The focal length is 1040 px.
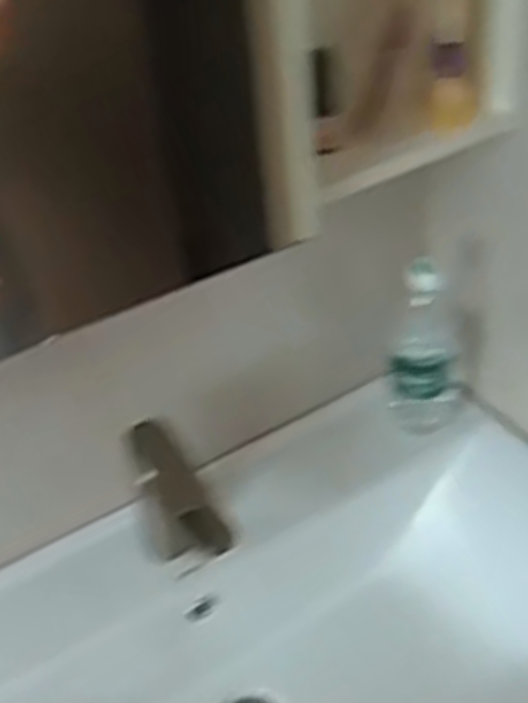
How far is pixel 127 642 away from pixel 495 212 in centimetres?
56.0

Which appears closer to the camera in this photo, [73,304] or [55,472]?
[55,472]

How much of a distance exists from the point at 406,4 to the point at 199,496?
1.517ft

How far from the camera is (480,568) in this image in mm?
1091

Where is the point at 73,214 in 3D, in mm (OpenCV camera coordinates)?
(-317, -228, 1765)

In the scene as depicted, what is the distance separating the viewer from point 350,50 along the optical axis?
0.888m

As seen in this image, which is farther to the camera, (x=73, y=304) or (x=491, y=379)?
(x=73, y=304)

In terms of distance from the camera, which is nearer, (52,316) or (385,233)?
(385,233)

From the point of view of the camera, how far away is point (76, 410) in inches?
40.85

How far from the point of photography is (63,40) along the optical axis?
1643mm

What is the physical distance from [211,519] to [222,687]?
0.704ft

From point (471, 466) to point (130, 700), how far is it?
42.1 cm

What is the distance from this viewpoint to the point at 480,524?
1092 mm

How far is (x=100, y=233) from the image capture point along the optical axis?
5.878 ft

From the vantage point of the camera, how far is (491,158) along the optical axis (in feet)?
3.284

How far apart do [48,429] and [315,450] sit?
0.270 m

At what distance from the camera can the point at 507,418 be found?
1.166m

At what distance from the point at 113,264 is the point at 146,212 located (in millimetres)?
105

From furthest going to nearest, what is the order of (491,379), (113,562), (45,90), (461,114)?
(45,90)
(491,379)
(113,562)
(461,114)

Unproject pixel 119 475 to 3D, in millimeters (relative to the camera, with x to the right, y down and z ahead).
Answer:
(-144, 125, 1047)

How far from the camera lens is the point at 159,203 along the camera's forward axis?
71.14 inches

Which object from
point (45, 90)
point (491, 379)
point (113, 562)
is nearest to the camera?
point (113, 562)

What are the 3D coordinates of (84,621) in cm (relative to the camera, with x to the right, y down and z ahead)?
(-17.3, 26.1, 100.8)
